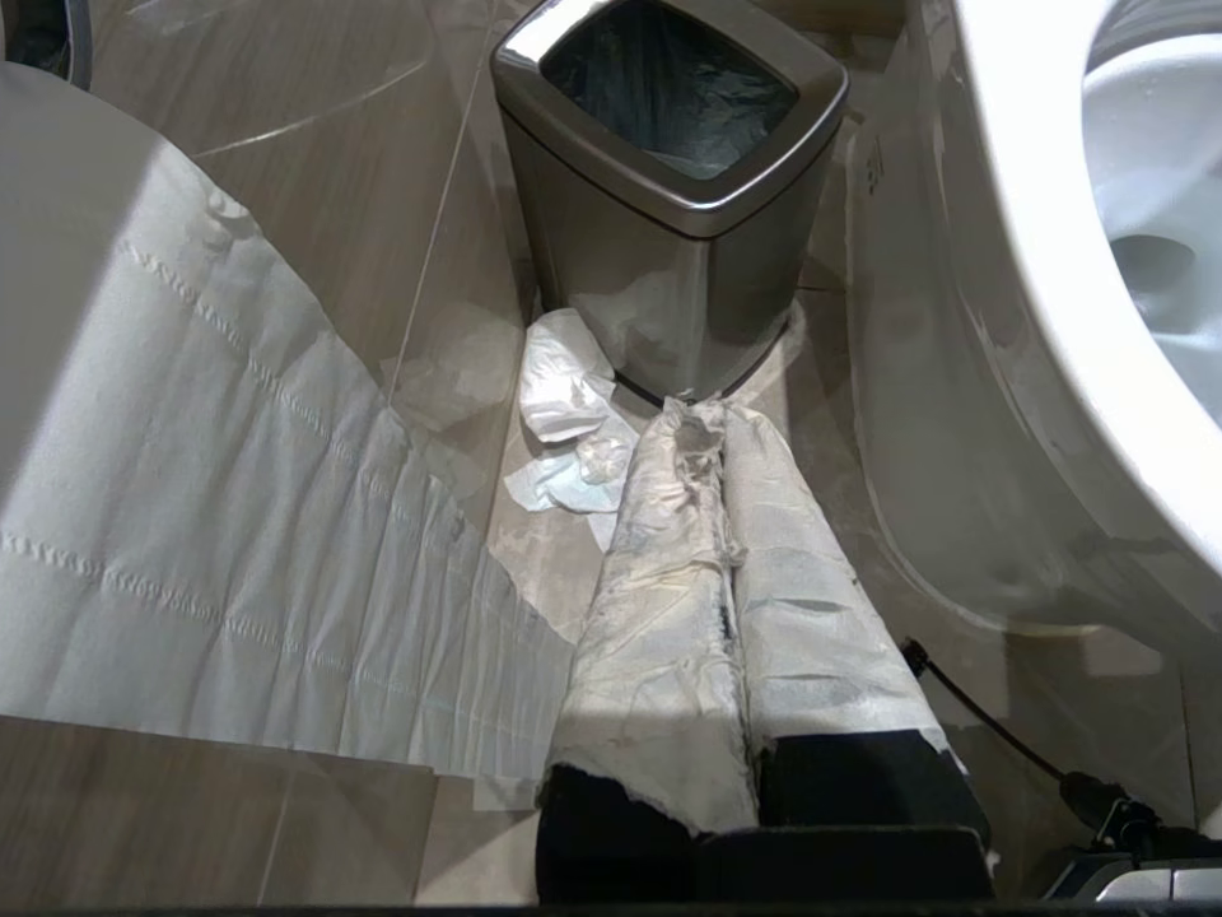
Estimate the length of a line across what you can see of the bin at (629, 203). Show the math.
Actual size ≈ 21.8 cm
Opposite edges: (523, 203), (817, 203)
Apparent size = 817 - 523 = 294 px
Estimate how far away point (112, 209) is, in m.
0.134
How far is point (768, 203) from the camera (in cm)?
54.0
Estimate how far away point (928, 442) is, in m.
0.638
